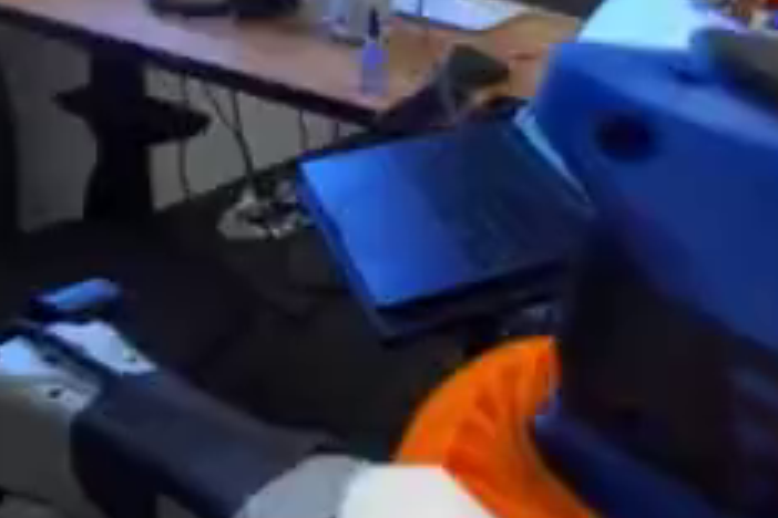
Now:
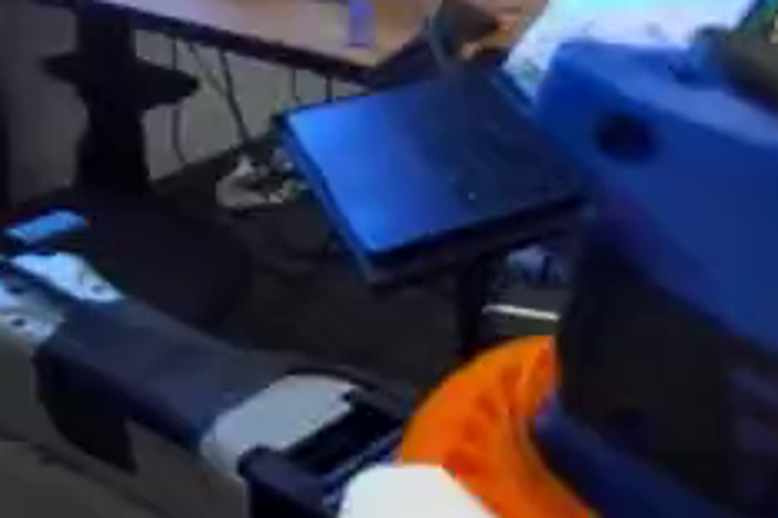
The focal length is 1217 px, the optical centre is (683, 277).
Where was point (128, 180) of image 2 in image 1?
[134, 214]
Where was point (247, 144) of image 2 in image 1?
[252, 177]
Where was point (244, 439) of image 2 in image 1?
out of view
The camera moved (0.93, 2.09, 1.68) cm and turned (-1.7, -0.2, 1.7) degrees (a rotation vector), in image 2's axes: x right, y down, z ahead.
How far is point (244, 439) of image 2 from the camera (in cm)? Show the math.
Match in image 1: out of view, so can't triangulate
Depth ≈ 39.9 cm
